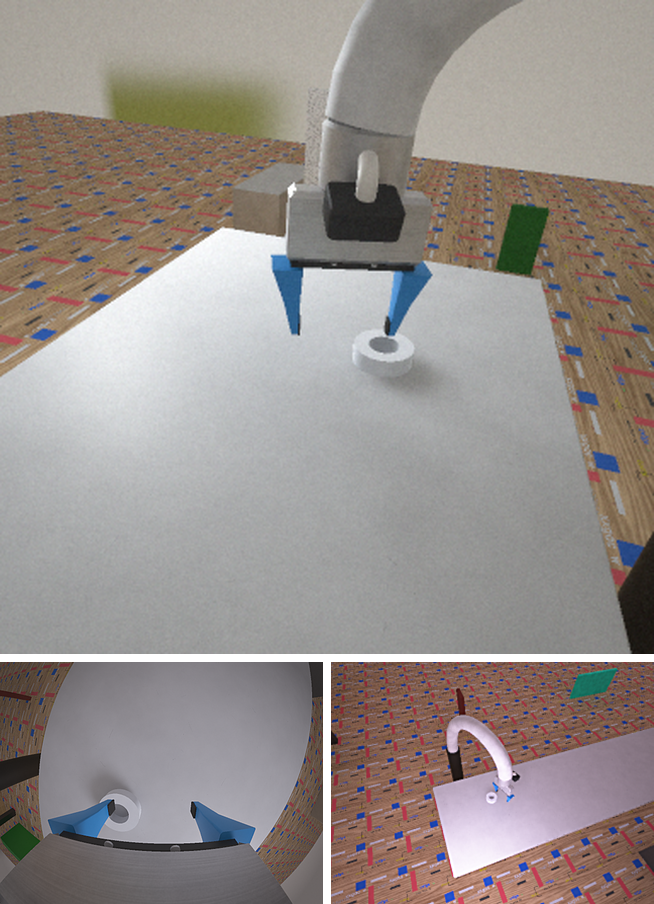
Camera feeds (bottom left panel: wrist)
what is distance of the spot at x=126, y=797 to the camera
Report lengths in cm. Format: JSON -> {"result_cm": 16.5}
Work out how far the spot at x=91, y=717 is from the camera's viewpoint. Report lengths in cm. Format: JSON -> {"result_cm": 15.1}
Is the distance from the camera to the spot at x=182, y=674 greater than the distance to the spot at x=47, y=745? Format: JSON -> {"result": false}
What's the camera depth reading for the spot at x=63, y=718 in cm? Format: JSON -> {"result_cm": 14.7}
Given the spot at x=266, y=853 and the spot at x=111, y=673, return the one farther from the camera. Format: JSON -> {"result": "spot at x=266, y=853"}
